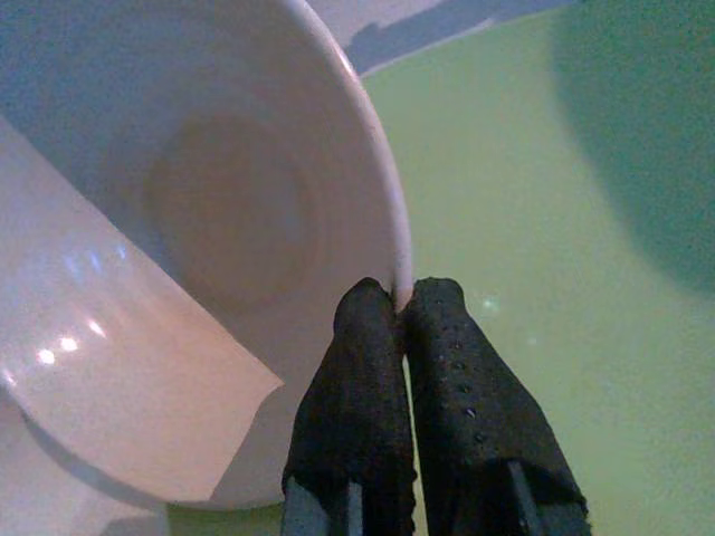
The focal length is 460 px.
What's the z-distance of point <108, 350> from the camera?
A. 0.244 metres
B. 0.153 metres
B. 0.153 metres
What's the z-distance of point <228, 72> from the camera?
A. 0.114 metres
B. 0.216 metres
A. 0.114 metres
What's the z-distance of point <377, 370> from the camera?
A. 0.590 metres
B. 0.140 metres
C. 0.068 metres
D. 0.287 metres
C. 0.068 metres
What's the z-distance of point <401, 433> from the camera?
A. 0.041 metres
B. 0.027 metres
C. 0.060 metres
C. 0.060 metres
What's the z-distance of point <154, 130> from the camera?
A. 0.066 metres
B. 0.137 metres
B. 0.137 metres
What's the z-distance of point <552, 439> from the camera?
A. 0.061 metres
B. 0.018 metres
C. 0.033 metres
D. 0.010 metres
A. 0.061 metres
